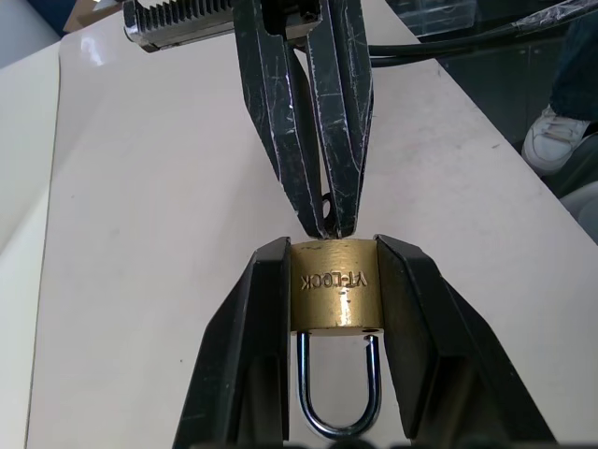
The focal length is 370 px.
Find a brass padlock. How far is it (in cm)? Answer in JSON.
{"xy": [334, 280], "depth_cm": 9.1}
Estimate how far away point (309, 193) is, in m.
0.088
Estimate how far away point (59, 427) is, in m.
0.244
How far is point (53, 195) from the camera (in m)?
0.373
